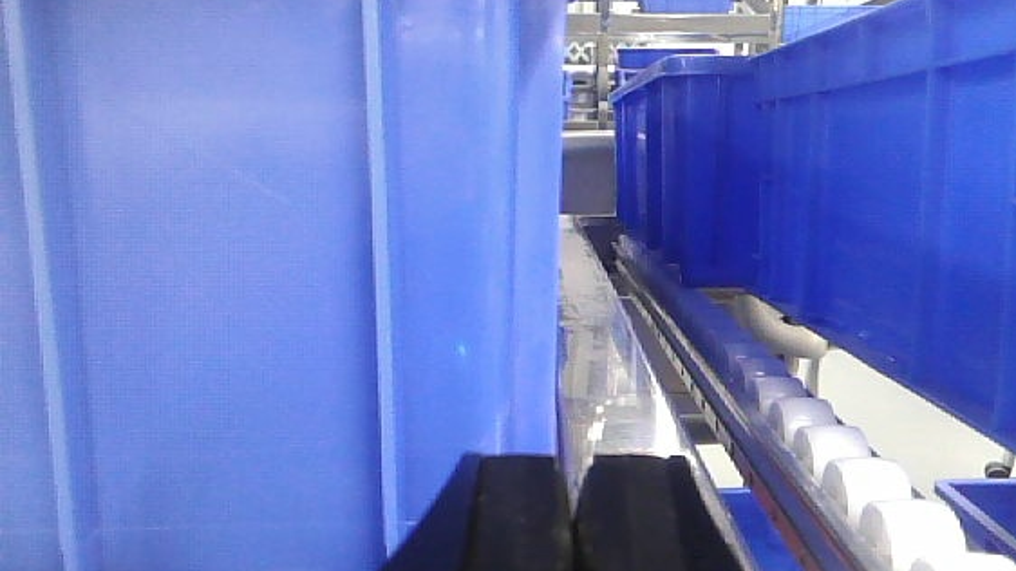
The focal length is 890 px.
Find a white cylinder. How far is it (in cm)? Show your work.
Pixel: (854, 483)
Endpoints: (834, 499), (898, 464)
Apparent size = √((898 - 834)² + (499 - 464)²) = 73 px
True size ≈ 2.5 cm
Distance from the camera = focal length · true size / apparent size = 890 · 2.5 / 73 = 30.5 cm
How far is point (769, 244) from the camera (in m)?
0.590
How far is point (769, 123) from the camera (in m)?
0.573
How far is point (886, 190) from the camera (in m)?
0.397
